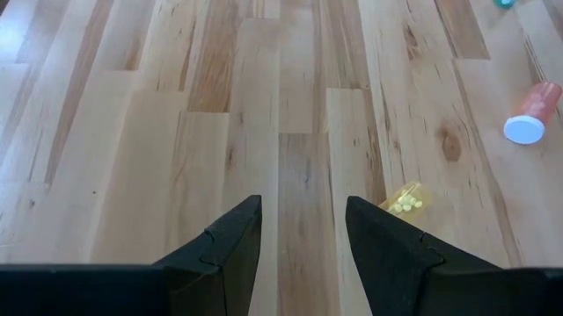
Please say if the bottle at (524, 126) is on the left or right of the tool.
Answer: I'd say right.
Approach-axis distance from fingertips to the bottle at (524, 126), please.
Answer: Around 141 mm forward.
